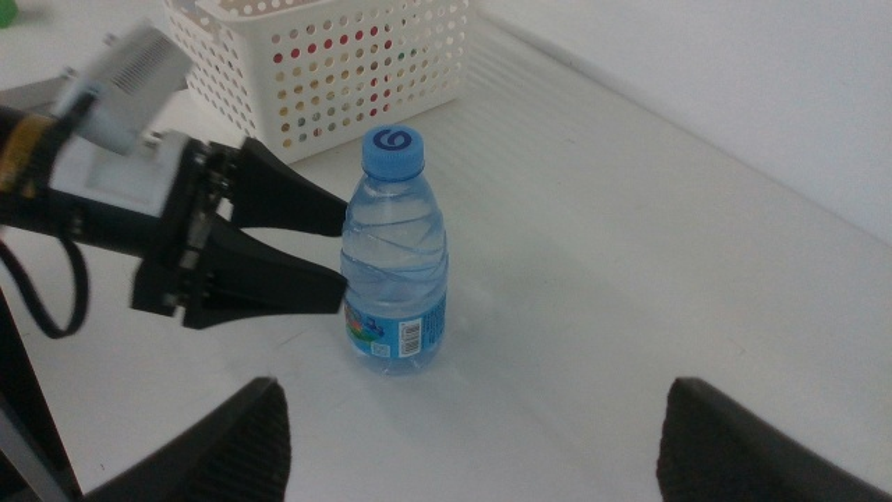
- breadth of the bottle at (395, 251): 5.8 centimeters
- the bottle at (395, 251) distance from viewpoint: 33.1 centimeters
